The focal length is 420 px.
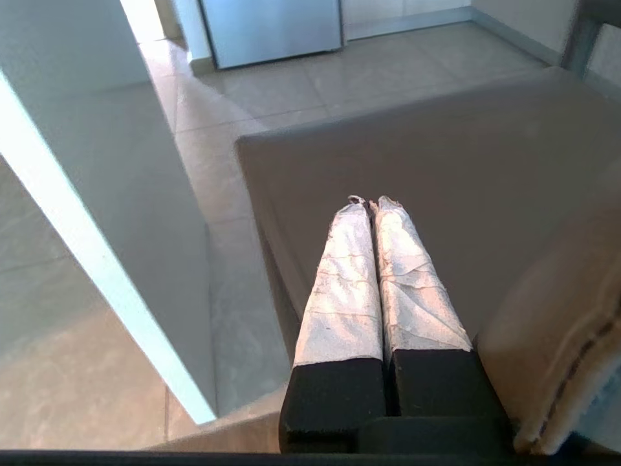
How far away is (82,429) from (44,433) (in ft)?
0.246

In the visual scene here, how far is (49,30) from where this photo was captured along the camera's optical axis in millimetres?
461

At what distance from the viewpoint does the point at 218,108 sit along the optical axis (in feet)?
6.018

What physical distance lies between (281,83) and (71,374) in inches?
58.17

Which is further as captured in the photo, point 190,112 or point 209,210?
point 190,112

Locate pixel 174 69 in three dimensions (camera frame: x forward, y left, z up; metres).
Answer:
(2.183, 0.683, 0.831)

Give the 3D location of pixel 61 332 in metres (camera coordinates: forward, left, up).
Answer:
(1.034, 0.594, -0.238)

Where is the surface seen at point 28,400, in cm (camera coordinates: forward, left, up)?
(90.5, 59.1, -35.2)

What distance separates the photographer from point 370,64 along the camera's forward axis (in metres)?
2.034

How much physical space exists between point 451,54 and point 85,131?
1960 mm

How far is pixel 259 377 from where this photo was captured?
35.38 inches

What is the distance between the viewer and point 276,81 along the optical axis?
6.524 feet

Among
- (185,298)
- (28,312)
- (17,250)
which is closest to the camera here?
(185,298)

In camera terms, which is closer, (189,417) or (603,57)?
(189,417)

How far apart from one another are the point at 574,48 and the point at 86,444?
123.5cm

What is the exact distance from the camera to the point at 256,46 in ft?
6.732

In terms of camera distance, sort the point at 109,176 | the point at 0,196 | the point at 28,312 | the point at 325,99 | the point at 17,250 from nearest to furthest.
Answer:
the point at 109,176
the point at 28,312
the point at 17,250
the point at 0,196
the point at 325,99

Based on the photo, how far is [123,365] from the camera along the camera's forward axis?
949mm

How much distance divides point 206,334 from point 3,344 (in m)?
0.510

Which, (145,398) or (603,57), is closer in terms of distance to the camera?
(145,398)

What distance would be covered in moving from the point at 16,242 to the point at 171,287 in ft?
2.862

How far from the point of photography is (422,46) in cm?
215.2

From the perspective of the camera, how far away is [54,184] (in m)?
0.433
